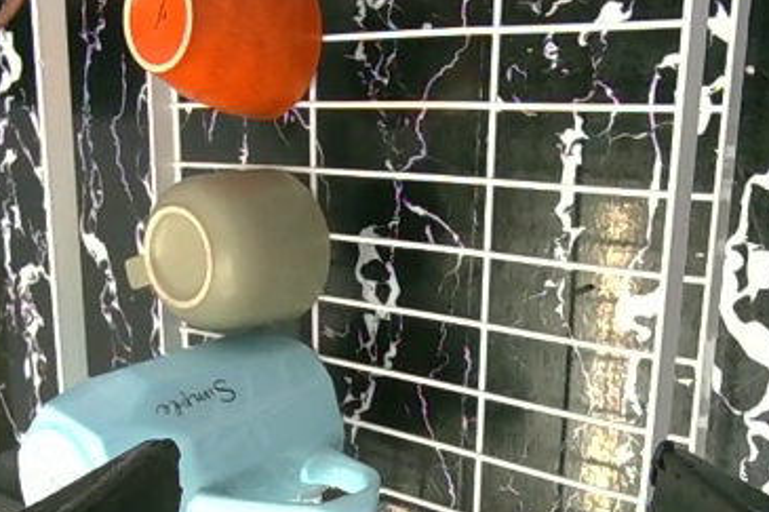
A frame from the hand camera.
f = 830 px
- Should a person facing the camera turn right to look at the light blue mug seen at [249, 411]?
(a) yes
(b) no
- (a)
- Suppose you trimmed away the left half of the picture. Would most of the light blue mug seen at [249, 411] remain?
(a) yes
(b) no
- (b)
